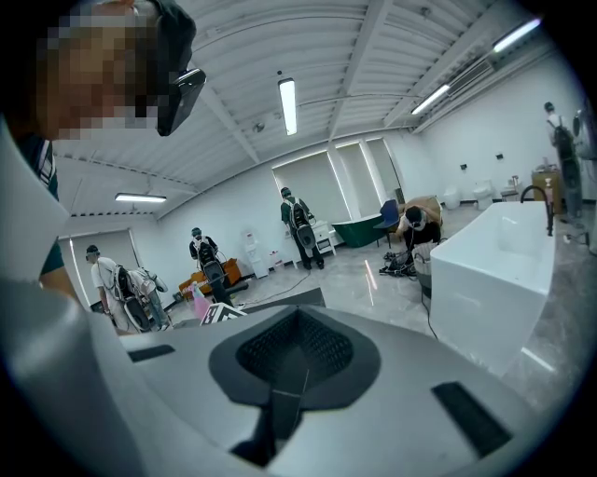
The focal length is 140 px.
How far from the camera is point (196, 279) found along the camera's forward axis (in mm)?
3396

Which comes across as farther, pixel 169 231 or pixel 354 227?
pixel 169 231

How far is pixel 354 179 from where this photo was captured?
3.41 m

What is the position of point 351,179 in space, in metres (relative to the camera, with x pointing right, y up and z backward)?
(1.372, 1.498, -3.410)

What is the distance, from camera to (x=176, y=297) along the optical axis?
326.0cm

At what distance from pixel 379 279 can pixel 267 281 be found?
217.8 cm

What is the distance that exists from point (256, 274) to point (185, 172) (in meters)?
2.82

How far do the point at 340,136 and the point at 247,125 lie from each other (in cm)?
225.7

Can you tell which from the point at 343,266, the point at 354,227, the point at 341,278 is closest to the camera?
the point at 341,278

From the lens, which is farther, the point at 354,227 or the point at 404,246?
the point at 354,227

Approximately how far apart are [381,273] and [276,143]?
3263mm

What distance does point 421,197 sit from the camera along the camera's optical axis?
2.26m

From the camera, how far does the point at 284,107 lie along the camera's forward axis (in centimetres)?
147.8

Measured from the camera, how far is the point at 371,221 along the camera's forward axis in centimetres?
275.7

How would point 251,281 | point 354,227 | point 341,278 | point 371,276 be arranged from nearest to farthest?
point 371,276 < point 341,278 < point 354,227 < point 251,281

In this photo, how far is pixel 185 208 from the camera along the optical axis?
3.39 metres

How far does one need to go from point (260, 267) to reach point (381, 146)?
4630mm

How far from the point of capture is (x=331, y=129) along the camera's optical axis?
8.719 feet

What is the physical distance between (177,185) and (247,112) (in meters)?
2.29

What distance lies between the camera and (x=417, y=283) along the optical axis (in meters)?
1.18

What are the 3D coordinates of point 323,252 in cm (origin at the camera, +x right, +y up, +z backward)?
(54.0, -35.5, -304.6)

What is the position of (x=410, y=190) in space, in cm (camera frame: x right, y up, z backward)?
(316.8, 130.6, -326.8)

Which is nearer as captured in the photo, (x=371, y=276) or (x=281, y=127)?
(x=371, y=276)
